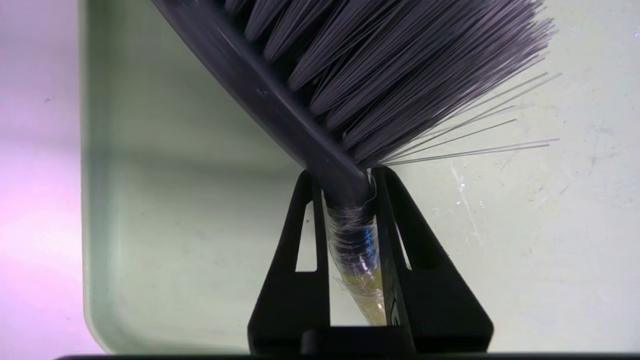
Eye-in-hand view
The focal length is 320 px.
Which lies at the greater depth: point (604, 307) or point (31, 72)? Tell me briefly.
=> point (604, 307)
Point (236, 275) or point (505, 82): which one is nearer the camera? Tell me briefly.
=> Point (505, 82).
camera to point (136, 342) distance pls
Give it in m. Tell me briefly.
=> Close to 0.164 m.
